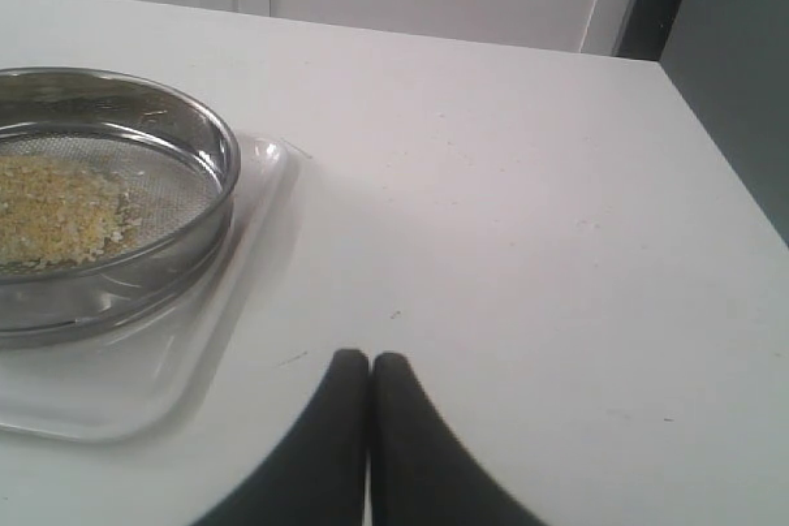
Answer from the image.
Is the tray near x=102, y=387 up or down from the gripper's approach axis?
down
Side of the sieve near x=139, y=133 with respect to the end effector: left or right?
left
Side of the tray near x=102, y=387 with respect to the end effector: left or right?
left
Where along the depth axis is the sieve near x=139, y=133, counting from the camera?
430mm
